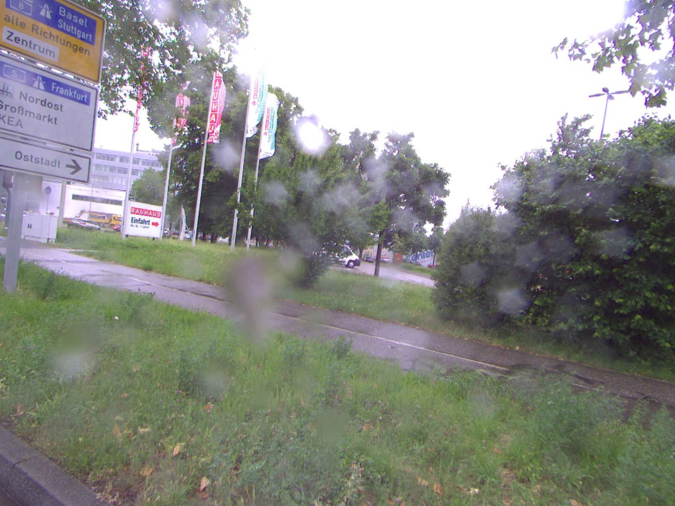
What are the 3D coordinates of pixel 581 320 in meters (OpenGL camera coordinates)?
(4.78, -1.27, -8.16)

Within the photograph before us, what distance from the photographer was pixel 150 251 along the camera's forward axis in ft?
58.3

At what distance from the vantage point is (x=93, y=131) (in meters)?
7.58

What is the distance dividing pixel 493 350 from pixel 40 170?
28.4 feet

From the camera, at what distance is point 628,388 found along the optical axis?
617 cm

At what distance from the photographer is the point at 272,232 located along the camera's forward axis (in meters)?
12.8

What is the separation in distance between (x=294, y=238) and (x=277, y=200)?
1.42 meters

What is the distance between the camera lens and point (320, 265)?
13396 mm

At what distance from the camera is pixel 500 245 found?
932 centimetres

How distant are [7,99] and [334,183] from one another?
25.0 feet

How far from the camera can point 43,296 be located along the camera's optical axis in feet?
22.3

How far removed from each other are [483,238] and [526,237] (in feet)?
3.28

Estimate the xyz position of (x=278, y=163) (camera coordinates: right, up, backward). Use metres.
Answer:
(-1.83, 2.65, -12.88)

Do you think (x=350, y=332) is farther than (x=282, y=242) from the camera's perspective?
No

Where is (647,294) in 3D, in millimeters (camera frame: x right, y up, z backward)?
(5238, -677, -7041)

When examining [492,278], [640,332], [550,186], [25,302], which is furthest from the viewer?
[492,278]

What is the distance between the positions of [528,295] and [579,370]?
259cm

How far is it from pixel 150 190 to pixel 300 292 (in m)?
5.25

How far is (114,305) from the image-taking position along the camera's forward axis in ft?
21.3

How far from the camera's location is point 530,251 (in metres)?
9.05

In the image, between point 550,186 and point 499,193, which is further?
point 499,193

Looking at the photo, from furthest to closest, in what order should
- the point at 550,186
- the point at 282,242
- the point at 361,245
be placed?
the point at 282,242 → the point at 361,245 → the point at 550,186

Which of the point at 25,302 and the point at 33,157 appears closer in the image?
the point at 25,302
